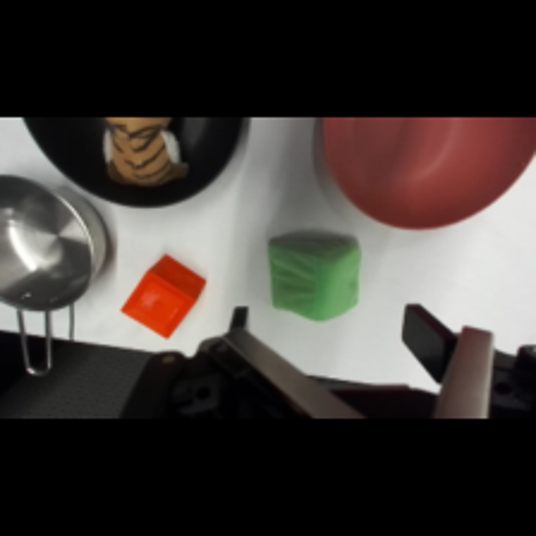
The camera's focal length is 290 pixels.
Versus the red-orange block @ (163, 295), is the green triangle further right or further left in the image? Answer: right
with the green triangle as reference, is the pink bowl @ (424, 168) up or down in the image Answer: up
To get the red-orange block @ (163, 295) to the black bowl @ (75, 156), which way does it have to go in the frame: down or up? Answer: up
Toward the red-orange block @ (163, 295): must the pink bowl @ (424, 168) shift left or right in the frame? Answer: left
